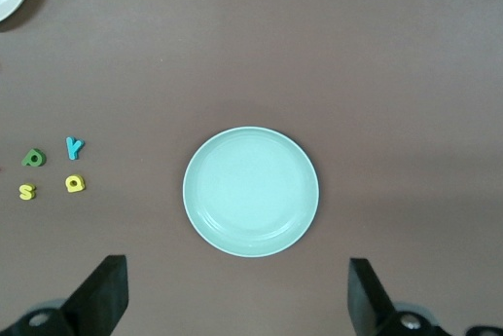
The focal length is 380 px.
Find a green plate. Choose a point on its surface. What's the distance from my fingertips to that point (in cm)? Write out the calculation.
Where the fingertips would meet: pixel (241, 266), depth ~ 16.4 cm
Green plate: pixel (251, 192), depth ~ 56.6 cm
Ahead = object depth - fingertip depth = 56.6 - 16.4 = 40.2 cm
Right of the fingertips ~ -1.1 cm
Down from the fingertips ~ 3.5 cm
Straight-line distance = sqrt(ahead**2 + right**2 + down**2) = sqrt(40.2**2 + (-1.1)**2 + 3.5**2) = 40.4 cm
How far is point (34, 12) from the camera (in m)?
0.543
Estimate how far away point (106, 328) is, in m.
0.131
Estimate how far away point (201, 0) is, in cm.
53.0
